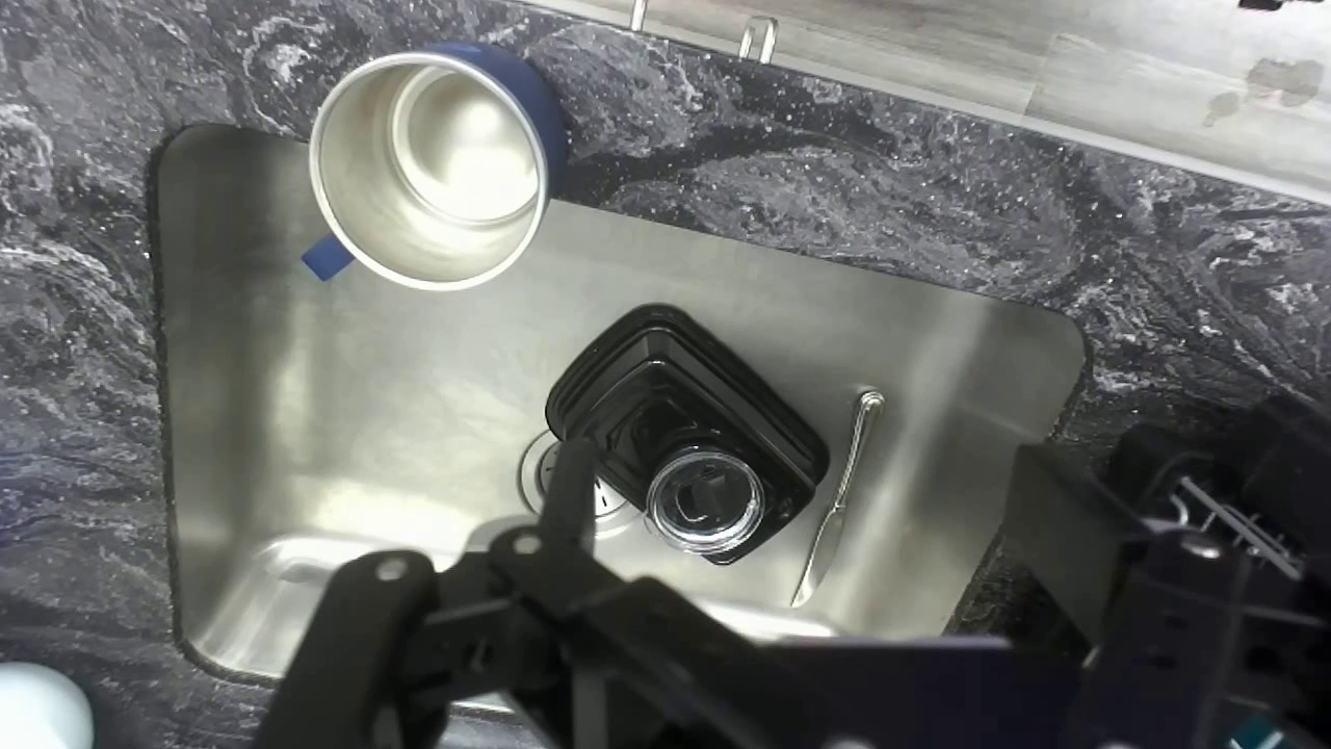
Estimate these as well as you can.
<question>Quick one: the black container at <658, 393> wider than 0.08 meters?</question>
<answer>Yes</answer>
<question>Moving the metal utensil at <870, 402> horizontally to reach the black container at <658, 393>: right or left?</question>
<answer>Left</answer>
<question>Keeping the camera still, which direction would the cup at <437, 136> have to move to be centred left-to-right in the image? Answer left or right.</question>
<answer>Right</answer>
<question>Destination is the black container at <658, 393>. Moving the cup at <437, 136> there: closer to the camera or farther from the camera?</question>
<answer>Farther</answer>
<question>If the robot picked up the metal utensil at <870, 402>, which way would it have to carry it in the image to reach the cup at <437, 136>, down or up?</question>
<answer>Up</answer>
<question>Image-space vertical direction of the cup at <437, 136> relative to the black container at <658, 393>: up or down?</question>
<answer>Up</answer>
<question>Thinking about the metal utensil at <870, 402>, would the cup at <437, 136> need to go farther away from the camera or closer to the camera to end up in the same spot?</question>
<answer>Farther</answer>
